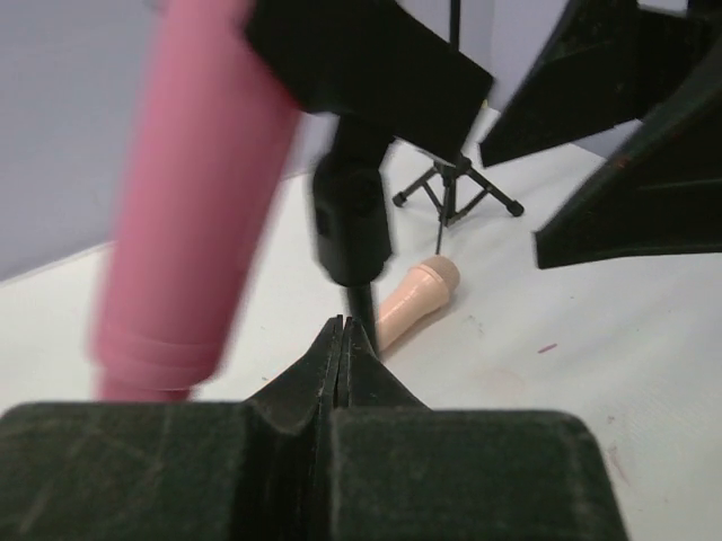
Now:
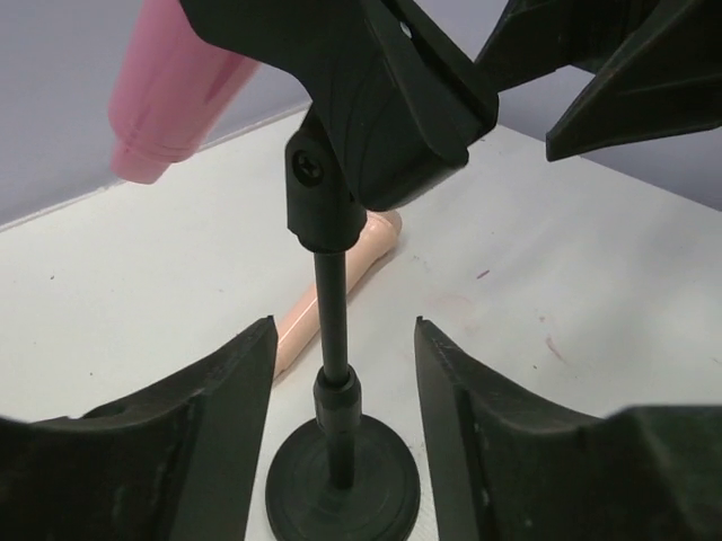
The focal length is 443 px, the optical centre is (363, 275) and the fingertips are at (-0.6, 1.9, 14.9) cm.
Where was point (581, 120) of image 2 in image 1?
[582, 219]
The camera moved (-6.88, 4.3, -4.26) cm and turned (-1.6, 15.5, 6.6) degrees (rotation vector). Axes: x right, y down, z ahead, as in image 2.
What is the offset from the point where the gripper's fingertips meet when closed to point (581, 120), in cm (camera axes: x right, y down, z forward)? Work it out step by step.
In image 1: (582, 219)
Lens distortion: small
With the camera's turn undone = (582, 219) rotated by (1.6, -15.5, -6.6) degrees = (441, 195)
Shift in x = 441 - 581 = -140 px
Pixels from centre = 441 - 363 = 78 px
Depth = (focal length * move right - pixels from centre * move ahead) / shift = (443 * (-6.88) - 78 * (-4.26)) / (-140) = (-3047.84 - (-332.28)) / (-140) = -2715.56 / (-140) = 19.4 cm
Right of the camera = (x - centre x) * depth / focal length = (581 - 363) * 19.4 / 443 = 9.5 cm
Down from the camera = (y - centre y) * depth / focal length = (120 - 275) * 19.4 / 443 = -6.8 cm
From the fingertips = (right, down, depth) - fingertips = (9.5, -6.8, 19.4) - (-0.6, 1.9, 14.9) = (10.1, -8.7, 4.5) cm
Between the fingers? no
